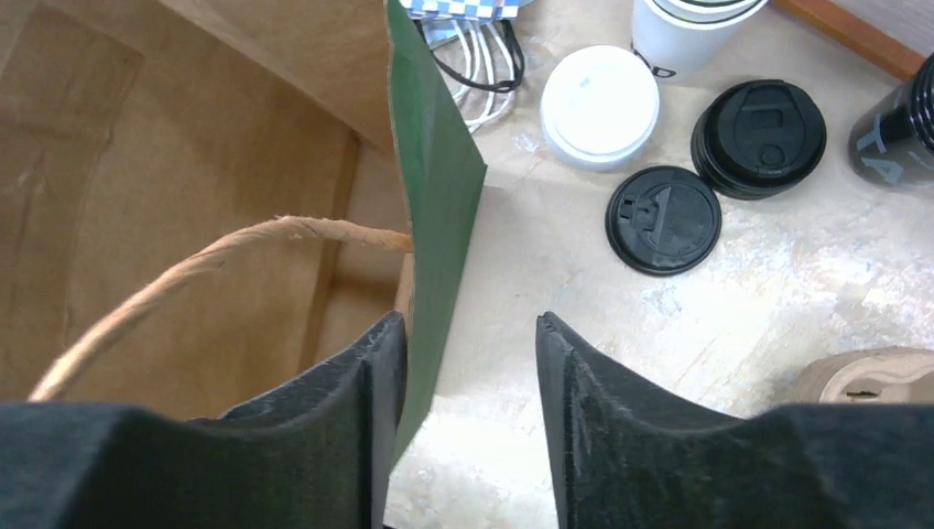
> Give me the width of the black lid @ column 663, row 209, please. Give it in m. Tell me briefly.
The black lid @ column 663, row 209 is roughly 0.087 meters across.
> Give me the width of the white lid @ column 601, row 88, please. Give it in m. Tell me briefly.
The white lid @ column 601, row 88 is roughly 0.087 meters across.
> If you measured straight from the black lid @ column 663, row 209 to the black-lidded cup @ column 893, row 132 with a ruler, what would you get (m)? Answer in a sentence.
Between the black lid @ column 663, row 209 and the black-lidded cup @ column 893, row 132, the distance is 0.147 meters.
